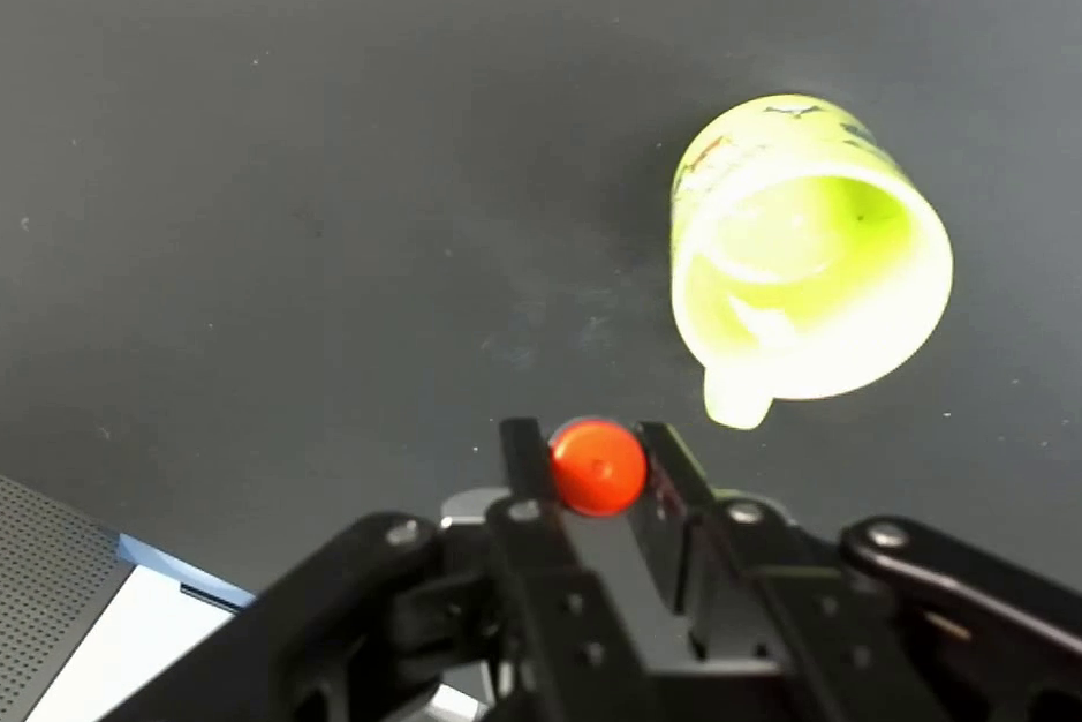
How about the marker located at (598, 471), does it exceed 3 cm across?
Answer: no
If I'm looking through this camera, how far away is the marker located at (598, 471) (cm)?
Answer: 15.3 cm
